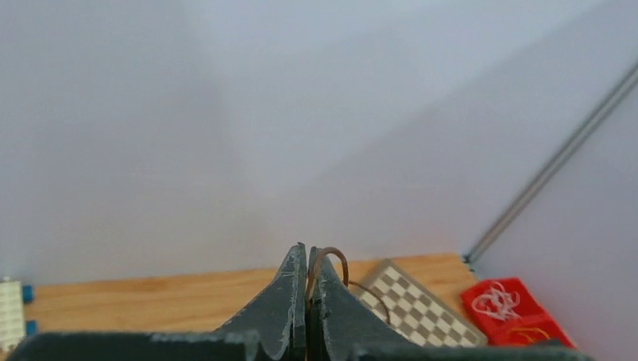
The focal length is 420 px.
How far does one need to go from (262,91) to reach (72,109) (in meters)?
0.237

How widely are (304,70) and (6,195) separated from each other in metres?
0.425

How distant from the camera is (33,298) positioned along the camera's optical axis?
0.619m

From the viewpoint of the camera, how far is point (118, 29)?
0.457 metres

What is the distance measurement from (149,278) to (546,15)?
818mm

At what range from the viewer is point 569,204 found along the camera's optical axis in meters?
1.030

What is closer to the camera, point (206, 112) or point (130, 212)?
point (206, 112)

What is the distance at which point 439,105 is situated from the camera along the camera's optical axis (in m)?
0.755

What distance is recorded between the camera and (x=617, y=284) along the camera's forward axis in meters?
0.933

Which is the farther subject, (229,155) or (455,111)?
(455,111)

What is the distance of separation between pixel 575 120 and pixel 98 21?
3.258 ft

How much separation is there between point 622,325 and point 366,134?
74.5 centimetres

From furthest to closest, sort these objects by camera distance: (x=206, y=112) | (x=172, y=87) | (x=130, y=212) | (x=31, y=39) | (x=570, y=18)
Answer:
1. (x=570, y=18)
2. (x=130, y=212)
3. (x=206, y=112)
4. (x=172, y=87)
5. (x=31, y=39)

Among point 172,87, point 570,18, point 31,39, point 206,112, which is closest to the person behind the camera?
point 31,39

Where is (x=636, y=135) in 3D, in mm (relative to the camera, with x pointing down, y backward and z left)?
(-99, -924, -694)

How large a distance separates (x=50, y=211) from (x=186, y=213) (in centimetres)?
19.0

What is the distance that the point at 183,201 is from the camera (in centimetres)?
65.5

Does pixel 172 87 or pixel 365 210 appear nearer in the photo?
pixel 172 87

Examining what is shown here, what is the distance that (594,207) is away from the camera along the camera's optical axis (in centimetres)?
98.4

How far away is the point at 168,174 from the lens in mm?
610

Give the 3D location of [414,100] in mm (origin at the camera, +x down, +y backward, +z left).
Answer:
(-135, -721, -161)

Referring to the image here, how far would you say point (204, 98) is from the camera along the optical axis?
554 mm

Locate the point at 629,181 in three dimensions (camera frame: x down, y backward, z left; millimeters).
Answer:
(3, -929, -687)
